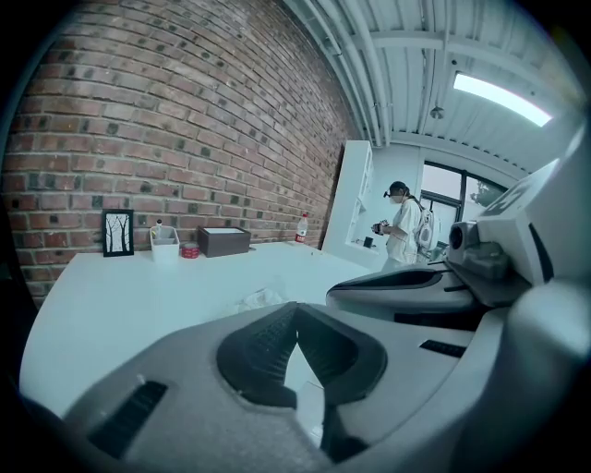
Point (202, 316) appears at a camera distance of 0.23 m.
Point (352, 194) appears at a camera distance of 1.34 m.
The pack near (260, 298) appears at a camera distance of 0.24 m.
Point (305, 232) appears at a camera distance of 0.92 m.
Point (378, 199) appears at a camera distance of 2.16 m.
